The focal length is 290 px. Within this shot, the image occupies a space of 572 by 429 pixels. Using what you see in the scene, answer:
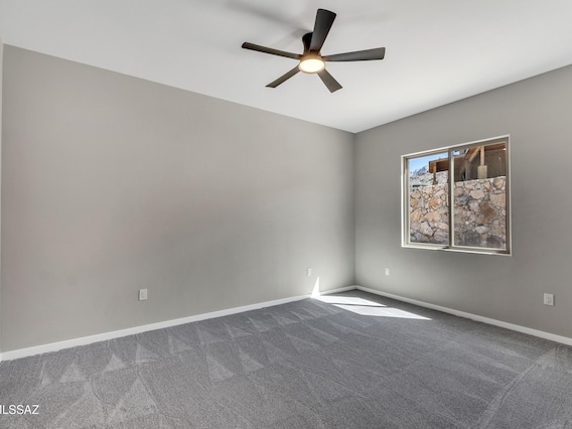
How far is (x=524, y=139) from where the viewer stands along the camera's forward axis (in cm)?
328

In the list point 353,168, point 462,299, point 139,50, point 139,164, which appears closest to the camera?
point 139,50

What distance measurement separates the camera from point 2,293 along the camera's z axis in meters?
2.37

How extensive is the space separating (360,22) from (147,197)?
102 inches

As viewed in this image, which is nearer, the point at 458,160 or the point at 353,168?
the point at 458,160

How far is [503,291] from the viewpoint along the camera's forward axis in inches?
134

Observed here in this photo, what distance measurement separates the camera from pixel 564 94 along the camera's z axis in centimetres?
301

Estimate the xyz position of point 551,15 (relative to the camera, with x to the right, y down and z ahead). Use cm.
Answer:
(196, -147, 224)

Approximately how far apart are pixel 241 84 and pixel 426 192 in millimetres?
3019

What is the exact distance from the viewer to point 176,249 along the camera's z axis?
329 centimetres

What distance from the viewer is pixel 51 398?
1910 millimetres

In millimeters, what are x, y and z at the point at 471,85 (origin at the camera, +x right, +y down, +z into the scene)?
(2084, -1458, 3367)

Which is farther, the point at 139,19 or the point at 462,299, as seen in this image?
the point at 462,299

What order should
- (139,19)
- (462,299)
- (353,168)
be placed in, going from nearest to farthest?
(139,19), (462,299), (353,168)

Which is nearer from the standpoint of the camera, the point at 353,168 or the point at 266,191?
the point at 266,191

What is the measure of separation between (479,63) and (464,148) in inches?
48.4

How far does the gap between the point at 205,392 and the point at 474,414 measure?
177 centimetres

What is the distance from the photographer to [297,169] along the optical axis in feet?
14.6

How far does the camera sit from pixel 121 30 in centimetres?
232

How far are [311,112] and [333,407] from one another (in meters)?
3.56

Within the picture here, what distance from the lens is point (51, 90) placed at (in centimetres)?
261

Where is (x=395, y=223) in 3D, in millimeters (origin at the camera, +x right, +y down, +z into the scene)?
(1676, 131, 4567)

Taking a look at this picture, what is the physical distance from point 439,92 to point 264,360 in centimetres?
354
